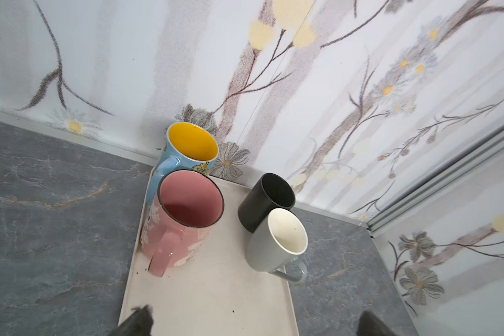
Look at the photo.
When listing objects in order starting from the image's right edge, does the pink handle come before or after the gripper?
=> after
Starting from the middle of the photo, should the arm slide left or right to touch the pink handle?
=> left
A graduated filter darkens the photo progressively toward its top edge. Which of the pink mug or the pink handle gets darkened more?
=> the pink mug
